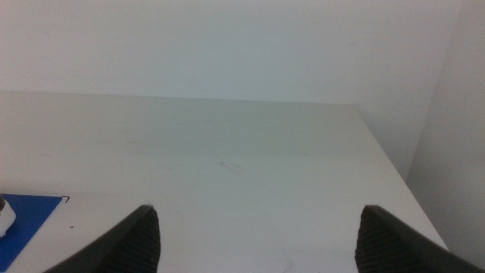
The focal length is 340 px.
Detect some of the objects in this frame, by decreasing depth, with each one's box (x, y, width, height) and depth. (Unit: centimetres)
white object: [0, 93, 444, 180], 40.4 cm
blue mat: [0, 194, 62, 78], 35.2 cm

